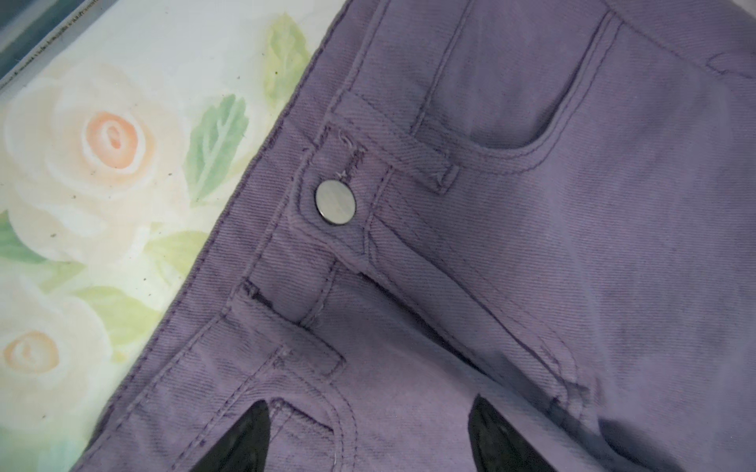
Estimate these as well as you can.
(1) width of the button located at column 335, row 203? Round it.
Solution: 0.02 metres.
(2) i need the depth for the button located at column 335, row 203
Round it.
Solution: 0.12 metres.
